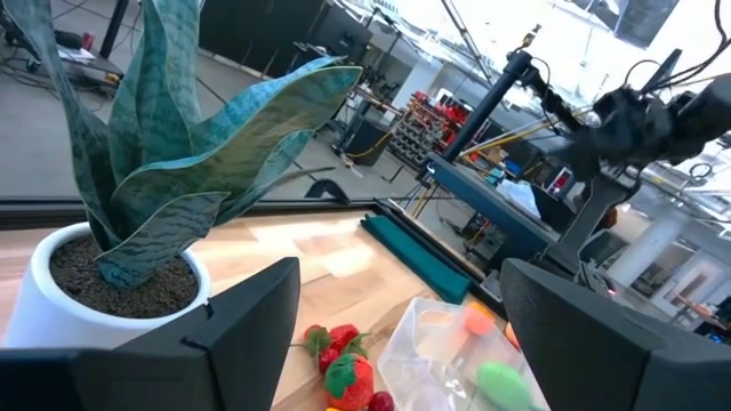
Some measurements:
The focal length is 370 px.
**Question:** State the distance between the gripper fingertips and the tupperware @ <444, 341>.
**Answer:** 17.5 inches

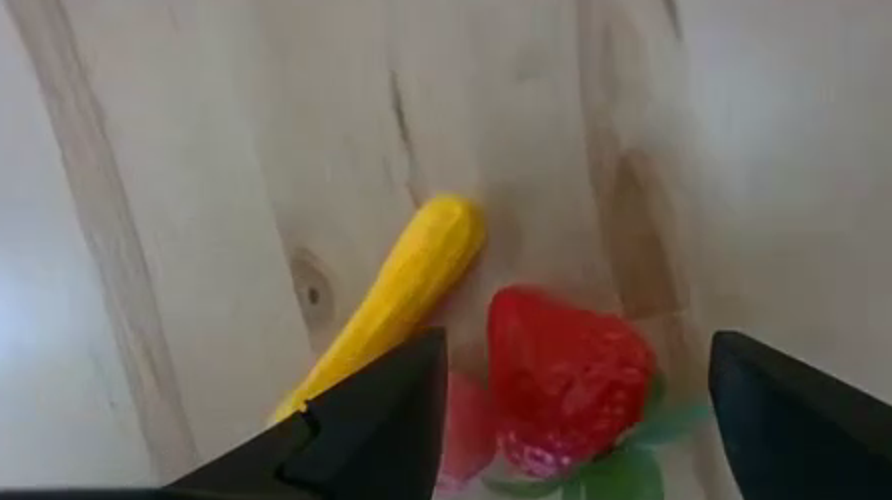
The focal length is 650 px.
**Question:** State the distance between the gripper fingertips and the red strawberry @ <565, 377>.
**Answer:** 0.3 inches

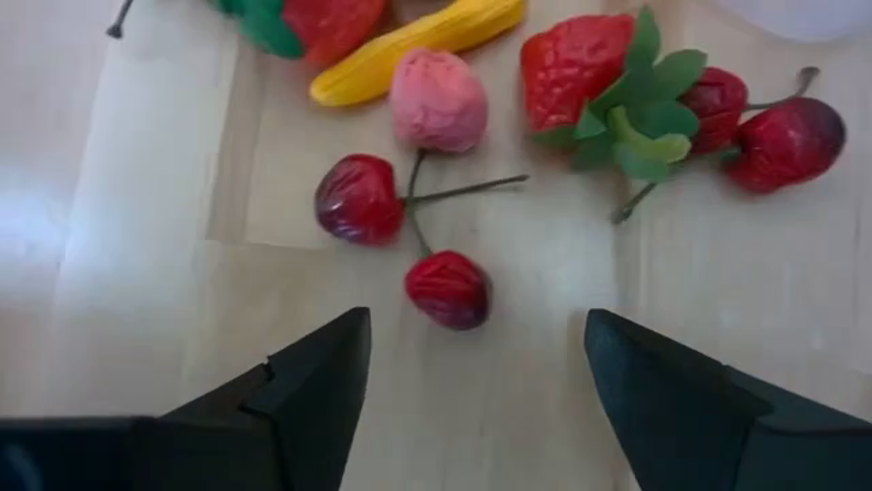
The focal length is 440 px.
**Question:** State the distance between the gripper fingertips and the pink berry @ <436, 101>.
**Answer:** 2.2 inches

